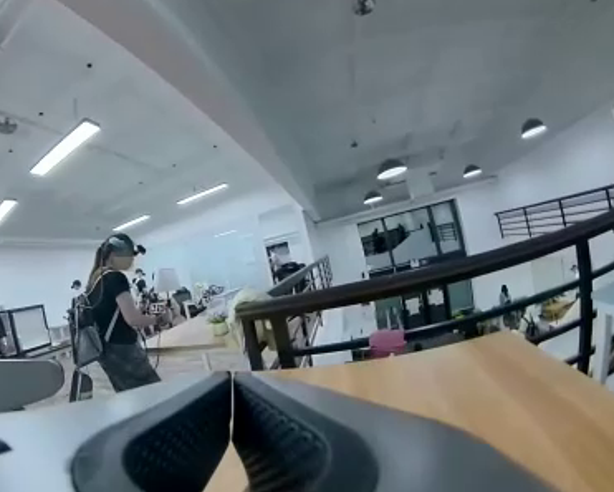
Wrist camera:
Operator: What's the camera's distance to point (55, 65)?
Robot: 1.390 m
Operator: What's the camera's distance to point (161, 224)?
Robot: 5.860 m
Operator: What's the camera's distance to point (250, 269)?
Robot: 5.516 m
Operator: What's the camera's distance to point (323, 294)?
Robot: 0.984 m
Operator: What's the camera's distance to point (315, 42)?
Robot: 2.545 m
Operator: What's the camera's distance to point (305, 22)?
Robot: 2.222 m
